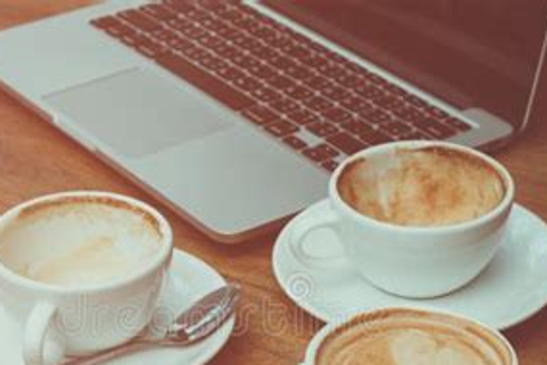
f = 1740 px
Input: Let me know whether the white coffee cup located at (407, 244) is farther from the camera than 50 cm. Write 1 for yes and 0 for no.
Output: 1
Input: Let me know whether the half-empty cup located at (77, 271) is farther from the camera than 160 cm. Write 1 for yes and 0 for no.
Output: 0
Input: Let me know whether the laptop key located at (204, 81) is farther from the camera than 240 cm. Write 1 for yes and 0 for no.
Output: 0
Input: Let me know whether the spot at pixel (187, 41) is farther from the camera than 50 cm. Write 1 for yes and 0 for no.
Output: 1
